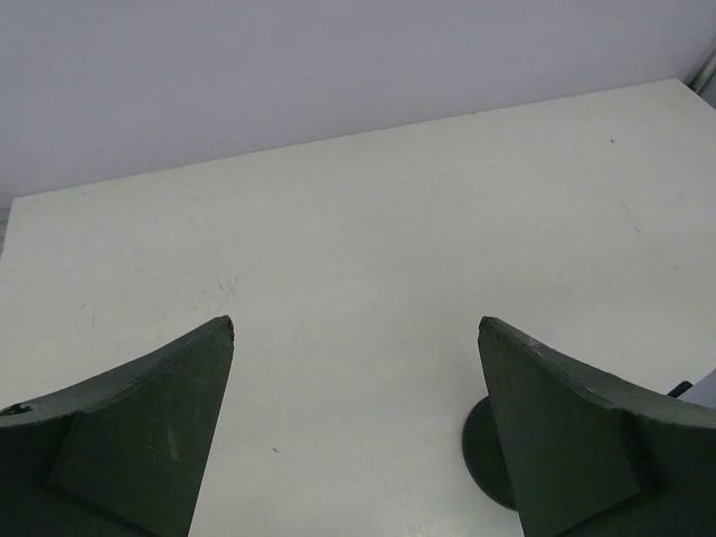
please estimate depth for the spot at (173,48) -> 51.7 centimeters
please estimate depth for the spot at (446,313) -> 50.8 centimeters
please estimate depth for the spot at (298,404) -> 44.8 centimeters
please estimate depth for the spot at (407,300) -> 51.8 centimeters
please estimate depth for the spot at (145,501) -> 8.9 centimeters
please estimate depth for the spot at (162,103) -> 56.6 centimeters
